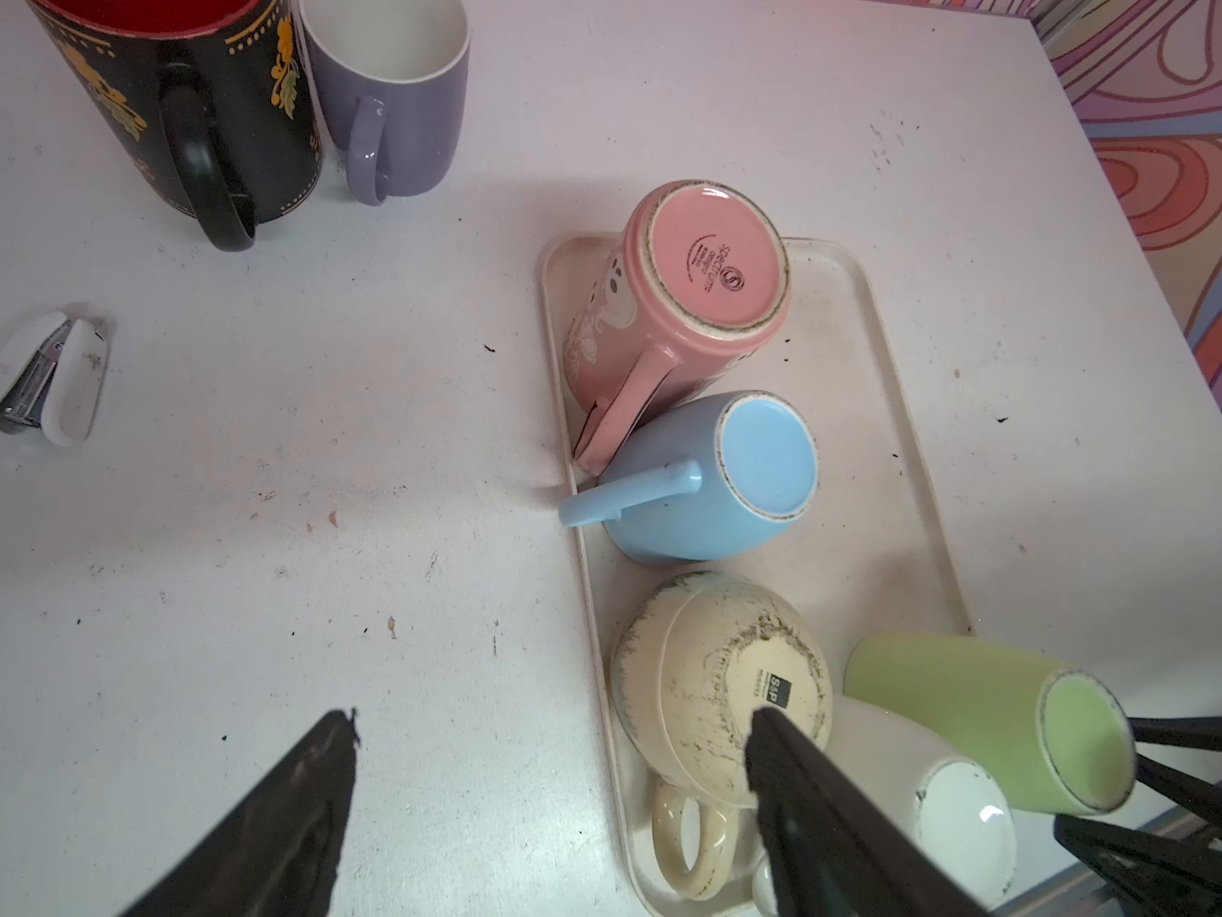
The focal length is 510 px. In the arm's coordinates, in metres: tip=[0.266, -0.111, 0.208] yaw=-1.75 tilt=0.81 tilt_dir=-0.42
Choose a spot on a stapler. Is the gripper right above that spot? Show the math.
Stapler: at (45, 380)
Spot straight below the gripper: (456, 670)
Offset right in the image ≈ -0.202 m
Offset up in the image ≈ 0.126 m
Image right, in the arm's axes = (cos(yaw), sin(yaw)) = (cos(-1.75), sin(-1.75)) = (-0.178, -0.984)
Image up, in the arm's axes = (-sin(yaw), cos(yaw)) = (0.984, -0.178)
Move = offset right * image right + offset up * image up = -0.202 * (-0.178, -0.984) + 0.126 * (0.984, -0.178) = (0.160, 0.176) m
Target = tip + move = (0.266, -0.111) + (0.160, 0.176) = (0.426, 0.065) m
Distance to move = sqrt(0.160^2 + 0.176^2) = 0.238 m
Lined up (within 0.02 m)? 0.238 >= 0.02, so no
